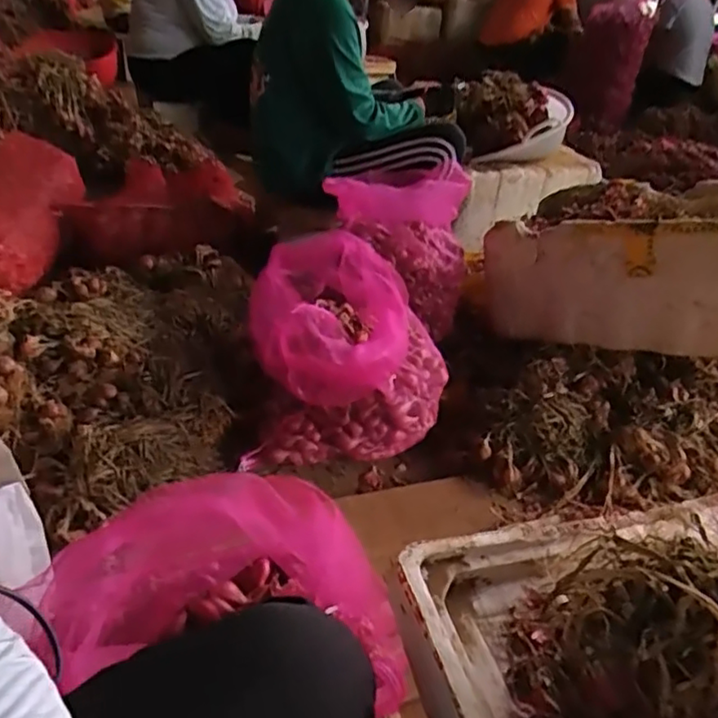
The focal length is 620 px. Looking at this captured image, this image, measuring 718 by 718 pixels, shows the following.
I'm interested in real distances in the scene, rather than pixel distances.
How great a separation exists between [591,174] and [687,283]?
83.6 centimetres

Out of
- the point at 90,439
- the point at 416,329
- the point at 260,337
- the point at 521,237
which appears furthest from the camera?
the point at 521,237

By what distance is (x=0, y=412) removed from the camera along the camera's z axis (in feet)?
3.230

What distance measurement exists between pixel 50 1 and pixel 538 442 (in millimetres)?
2295

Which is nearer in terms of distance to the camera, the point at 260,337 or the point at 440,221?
the point at 260,337

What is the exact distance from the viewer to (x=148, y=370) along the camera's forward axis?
1095 millimetres

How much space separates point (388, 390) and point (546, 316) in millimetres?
477

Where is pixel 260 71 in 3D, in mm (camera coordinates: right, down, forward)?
(-253, -740, 1606)

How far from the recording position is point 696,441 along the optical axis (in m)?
1.210

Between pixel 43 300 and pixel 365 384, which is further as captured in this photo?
pixel 43 300

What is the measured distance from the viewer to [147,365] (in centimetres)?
109.9

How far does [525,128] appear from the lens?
1933mm

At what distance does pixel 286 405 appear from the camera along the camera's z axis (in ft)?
3.682

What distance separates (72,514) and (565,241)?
1.049 m

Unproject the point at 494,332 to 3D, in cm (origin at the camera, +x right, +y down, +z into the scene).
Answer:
(30.8, -6.0, 141.4)

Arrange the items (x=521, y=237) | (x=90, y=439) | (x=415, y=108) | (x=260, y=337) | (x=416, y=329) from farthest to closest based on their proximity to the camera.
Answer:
(x=415, y=108)
(x=521, y=237)
(x=416, y=329)
(x=260, y=337)
(x=90, y=439)

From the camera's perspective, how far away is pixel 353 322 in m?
1.180

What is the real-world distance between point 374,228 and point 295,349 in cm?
39.7

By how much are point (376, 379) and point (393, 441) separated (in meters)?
0.147

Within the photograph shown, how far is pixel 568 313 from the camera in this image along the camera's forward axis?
1.330 m

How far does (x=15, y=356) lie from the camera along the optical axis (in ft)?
3.394

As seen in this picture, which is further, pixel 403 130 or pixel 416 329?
pixel 403 130

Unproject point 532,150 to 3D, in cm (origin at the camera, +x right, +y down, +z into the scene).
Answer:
(52.0, -62.5, 187.0)
